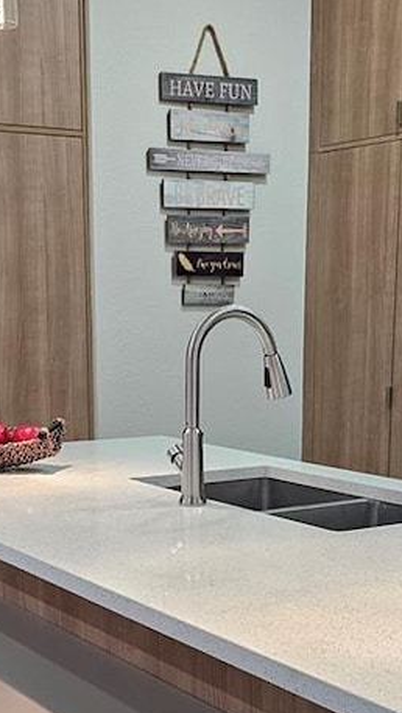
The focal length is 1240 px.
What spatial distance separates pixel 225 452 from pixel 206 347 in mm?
1647

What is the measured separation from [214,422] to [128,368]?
48cm

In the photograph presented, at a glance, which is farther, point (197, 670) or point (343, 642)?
point (197, 670)

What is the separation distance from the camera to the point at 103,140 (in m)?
4.57

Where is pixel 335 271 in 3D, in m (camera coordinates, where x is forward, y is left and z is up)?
(4.93, -0.52, 0.32)

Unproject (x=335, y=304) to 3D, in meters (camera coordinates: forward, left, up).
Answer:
(4.93, -0.52, 0.19)

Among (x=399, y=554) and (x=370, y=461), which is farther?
(x=370, y=461)

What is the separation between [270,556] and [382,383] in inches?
110

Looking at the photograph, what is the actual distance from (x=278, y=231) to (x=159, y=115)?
68 centimetres

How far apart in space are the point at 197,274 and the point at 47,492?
2299 mm

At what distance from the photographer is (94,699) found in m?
1.90

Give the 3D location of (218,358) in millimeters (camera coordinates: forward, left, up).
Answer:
(4898, -69, -14)

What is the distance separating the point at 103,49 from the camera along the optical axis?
14.9 ft

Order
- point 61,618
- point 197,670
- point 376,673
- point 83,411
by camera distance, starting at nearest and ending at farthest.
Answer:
point 376,673
point 197,670
point 61,618
point 83,411

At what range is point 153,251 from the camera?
468 cm

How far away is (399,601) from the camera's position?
163 cm

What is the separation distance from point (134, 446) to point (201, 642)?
194 centimetres

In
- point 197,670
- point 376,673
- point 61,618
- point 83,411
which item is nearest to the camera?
point 376,673

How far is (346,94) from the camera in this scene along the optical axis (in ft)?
16.0

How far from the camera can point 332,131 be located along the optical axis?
495cm

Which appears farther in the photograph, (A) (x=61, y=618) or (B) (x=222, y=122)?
(B) (x=222, y=122)

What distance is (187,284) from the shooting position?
4767 millimetres

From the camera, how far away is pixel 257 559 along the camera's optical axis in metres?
1.92
